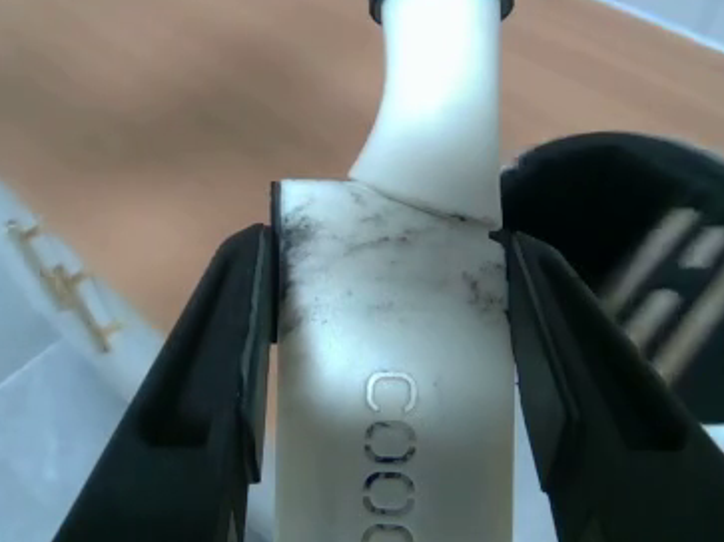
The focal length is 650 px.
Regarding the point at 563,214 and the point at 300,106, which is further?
the point at 300,106

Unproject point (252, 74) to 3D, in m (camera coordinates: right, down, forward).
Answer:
(-0.114, -0.203, 0.665)

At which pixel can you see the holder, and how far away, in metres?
[703,339], 0.246 metres

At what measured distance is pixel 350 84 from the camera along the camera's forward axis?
2.157 feet

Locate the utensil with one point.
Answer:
(391, 327)

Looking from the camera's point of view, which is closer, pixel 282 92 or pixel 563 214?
pixel 563 214

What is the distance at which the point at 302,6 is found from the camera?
0.754m

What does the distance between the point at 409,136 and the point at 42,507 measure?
1.286 meters

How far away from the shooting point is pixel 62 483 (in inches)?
47.20

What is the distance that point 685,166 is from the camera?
0.291m

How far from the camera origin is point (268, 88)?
648 mm

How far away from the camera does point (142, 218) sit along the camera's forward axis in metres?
0.529

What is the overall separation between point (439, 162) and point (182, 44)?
0.640 metres

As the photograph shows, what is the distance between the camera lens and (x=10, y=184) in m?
0.552

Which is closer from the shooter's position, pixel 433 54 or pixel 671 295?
pixel 433 54

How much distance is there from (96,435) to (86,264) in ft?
2.885

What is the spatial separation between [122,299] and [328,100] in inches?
11.33

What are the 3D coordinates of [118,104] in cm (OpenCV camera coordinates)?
(-23.9, -16.3, 62.7)

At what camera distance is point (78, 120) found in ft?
1.999
